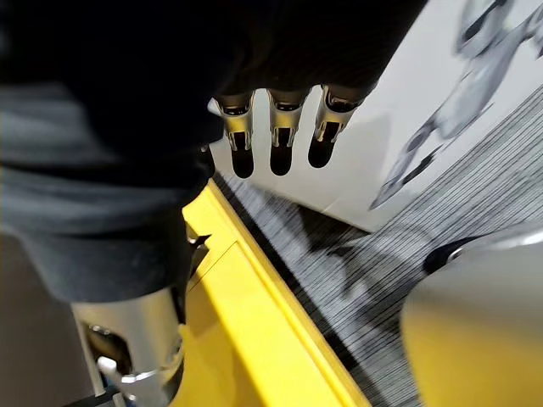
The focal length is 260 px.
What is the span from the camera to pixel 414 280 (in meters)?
0.52

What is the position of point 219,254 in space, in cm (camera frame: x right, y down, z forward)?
(-8.9, 8.3, 51.8)

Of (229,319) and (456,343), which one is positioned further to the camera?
(229,319)

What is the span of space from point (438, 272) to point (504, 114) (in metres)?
0.45

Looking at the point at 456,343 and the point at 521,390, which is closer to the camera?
the point at 521,390

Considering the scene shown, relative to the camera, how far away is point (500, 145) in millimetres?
463

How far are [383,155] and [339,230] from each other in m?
0.35

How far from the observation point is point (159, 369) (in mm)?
76

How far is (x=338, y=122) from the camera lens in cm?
11.3

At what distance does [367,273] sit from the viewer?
56.5 centimetres

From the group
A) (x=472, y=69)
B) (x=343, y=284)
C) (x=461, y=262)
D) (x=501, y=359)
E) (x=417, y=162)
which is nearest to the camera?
(x=501, y=359)

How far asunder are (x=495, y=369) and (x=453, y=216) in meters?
0.50

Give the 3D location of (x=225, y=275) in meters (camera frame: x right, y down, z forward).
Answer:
(-0.075, 0.123, 0.505)

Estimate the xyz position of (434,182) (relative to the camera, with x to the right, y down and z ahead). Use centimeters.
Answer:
(34.5, -6.2, 51.4)

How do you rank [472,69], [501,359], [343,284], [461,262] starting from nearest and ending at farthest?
[501,359], [461,262], [472,69], [343,284]

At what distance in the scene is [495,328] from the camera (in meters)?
0.09

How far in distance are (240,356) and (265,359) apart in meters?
0.05

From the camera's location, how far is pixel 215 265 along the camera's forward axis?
20.45 inches

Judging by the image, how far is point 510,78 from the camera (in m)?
0.32

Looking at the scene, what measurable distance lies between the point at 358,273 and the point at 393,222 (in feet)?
0.44

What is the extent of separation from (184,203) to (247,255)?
0.43 metres

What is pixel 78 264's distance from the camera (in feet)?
0.17

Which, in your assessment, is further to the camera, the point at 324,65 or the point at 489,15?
the point at 489,15
